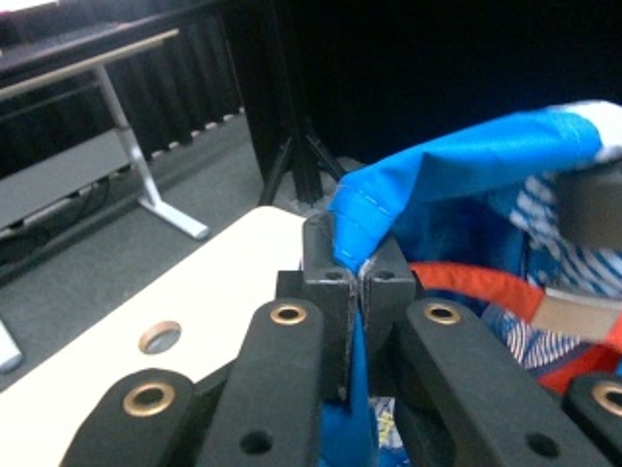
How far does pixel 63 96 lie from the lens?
5.728 ft

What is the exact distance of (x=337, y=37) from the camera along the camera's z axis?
143.2 centimetres

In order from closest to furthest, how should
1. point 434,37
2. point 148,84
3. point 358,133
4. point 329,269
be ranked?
1. point 329,269
2. point 434,37
3. point 358,133
4. point 148,84

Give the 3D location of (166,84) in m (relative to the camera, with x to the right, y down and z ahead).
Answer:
(-0.749, -0.769, 2.159)

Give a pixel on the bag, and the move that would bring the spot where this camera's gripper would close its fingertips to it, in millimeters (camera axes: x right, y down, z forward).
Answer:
[475, 158], offset (30, -24, -19)

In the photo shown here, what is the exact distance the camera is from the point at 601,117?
85 mm

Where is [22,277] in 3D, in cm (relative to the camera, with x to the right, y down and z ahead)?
(-113.5, 17.2, 162.2)

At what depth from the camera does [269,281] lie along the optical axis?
0.510 meters

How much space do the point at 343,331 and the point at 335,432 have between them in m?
0.021

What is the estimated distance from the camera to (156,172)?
2.177m

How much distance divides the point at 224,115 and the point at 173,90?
360mm

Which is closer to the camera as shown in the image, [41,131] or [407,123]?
[407,123]

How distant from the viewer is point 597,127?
83 mm

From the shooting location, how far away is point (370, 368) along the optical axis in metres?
0.084

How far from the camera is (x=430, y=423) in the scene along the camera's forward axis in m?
0.070

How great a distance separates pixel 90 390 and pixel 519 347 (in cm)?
42.4

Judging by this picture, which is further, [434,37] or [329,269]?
[434,37]

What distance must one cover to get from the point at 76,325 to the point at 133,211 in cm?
67.3
